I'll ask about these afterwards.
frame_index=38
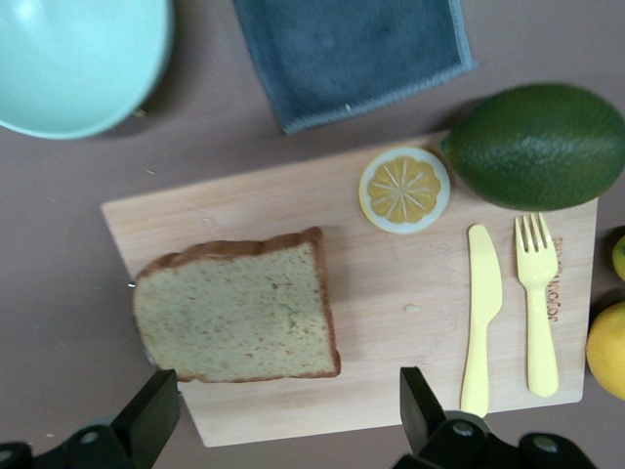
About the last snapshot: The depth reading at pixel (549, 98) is 17.8 cm.
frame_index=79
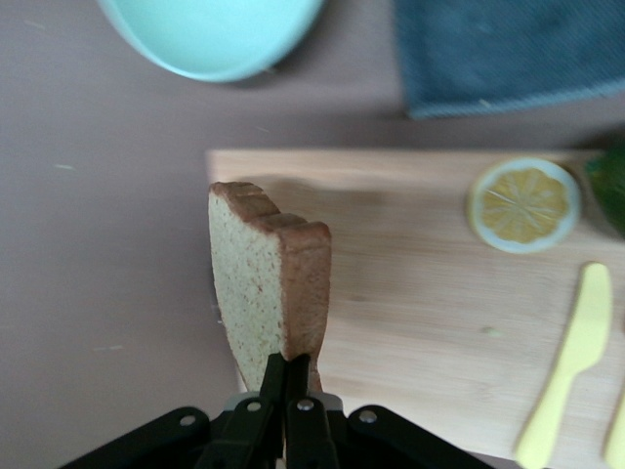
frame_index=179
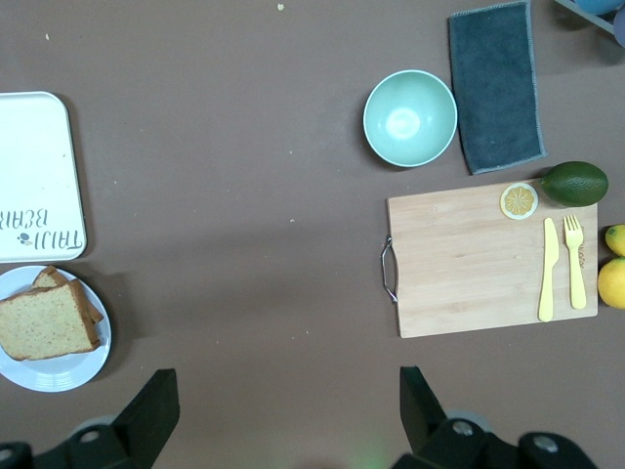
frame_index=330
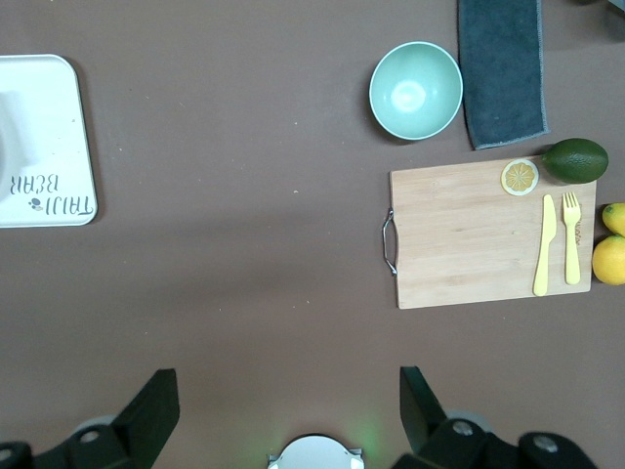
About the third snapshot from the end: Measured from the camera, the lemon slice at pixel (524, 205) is 22.1 cm away.
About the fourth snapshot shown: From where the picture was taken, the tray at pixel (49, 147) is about 61.0 cm away.
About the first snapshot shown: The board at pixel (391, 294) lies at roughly 27.9 cm from the camera.
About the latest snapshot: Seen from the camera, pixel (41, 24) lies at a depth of 57.3 cm.
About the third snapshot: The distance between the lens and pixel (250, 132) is 58.7 cm.
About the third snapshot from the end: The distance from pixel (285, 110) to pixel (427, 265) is 14.0 cm.
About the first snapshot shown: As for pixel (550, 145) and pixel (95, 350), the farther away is pixel (95, 350).
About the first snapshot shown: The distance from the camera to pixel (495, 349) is 29.3 cm.
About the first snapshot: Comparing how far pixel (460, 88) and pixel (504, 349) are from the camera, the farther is pixel (504, 349).
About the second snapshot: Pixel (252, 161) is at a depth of 26.4 cm.
